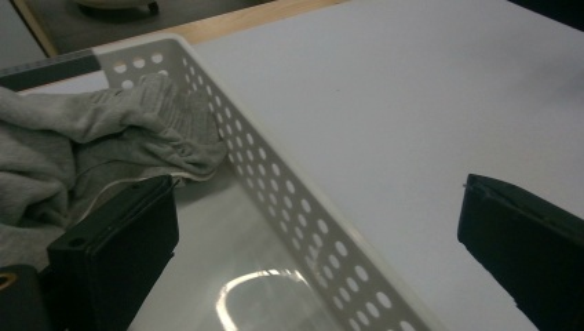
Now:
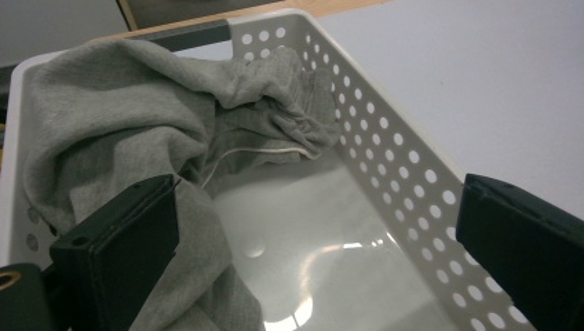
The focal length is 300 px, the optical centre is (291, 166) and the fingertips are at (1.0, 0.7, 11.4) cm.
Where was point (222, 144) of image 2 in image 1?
[97, 178]
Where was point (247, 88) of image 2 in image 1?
[103, 120]
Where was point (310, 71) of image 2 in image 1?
[189, 93]
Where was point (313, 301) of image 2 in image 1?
out of view
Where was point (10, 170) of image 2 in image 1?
out of view
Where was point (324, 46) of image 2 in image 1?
[196, 68]
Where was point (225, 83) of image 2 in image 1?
[74, 118]
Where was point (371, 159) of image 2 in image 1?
[252, 174]
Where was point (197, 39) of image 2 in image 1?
[60, 72]
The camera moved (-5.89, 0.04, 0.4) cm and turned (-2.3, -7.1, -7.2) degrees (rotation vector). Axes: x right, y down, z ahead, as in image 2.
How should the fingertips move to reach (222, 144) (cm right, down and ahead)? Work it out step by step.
In image 1: (97, 178)
Lens distortion: small
Corrected for the turn = (97, 178) rotated by (2.3, 7.1, 7.2) degrees = (147, 145)
Parallax in x = 147 - 222 = -75 px
Pixels from centre = 147 - 291 = -144 px
Depth = (focal length · move right - pixels from centre · move ahead) / parallax = (300 · (-5.89) - (-144) · 0.4) / (-75) = (-1767 - (-57.6)) / (-75) = -1709.4 / (-75) = 22.8 cm
Right of the camera = (x - centre x) · depth / focal length = (222 - 291) · 22.8 / 300 = -5.2 cm
Down from the camera = (y - centre y) · depth / focal length = (144 - 166) · 22.8 / 300 = -1.7 cm
Offset = (right, down, depth) - fingertips = (-5.2, -1.7, 22.8) - (1.0, 0.7, 11.4) = (-6.2, -2.4, 11.4) cm
Between the fingers? no
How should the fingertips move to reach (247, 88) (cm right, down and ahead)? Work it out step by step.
In image 1: (103, 120)
Lens distortion: small
Corrected for the turn = (103, 120) rotated by (2.3, 7.1, 7.2) degrees = (157, 91)
Parallax in x = 157 - 247 = -90 px
Pixels from centre = 157 - 291 = -134 px
Depth = (focal length · move right - pixels from centre · move ahead) / parallax = (300 · (-5.89) - (-134) · 0.4) / (-90) = (-1767 - (-53.6)) / (-90) = -1713.4 / (-90) = 19.0 cm
Right of the camera = (x - centre x) · depth / focal length = (247 - 291) · 19.0 / 300 = -2.8 cm
Down from the camera = (y - centre y) · depth / focal length = (88 - 166) · 19.0 / 300 = -4.9 cm
Offset = (right, down, depth) - fingertips = (-2.8, -4.9, 19.0) - (1.0, 0.7, 11.4) = (-3.8, -5.6, 7.6) cm
Between the fingers? no
